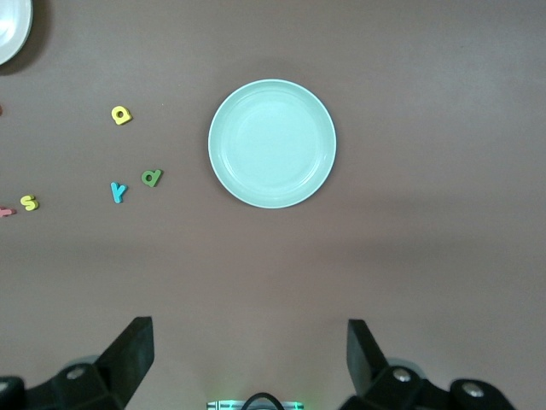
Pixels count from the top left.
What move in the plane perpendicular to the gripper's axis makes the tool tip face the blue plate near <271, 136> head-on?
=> 0.3 inches to the right, 5.1 inches up
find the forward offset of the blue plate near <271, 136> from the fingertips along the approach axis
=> 15.1 inches
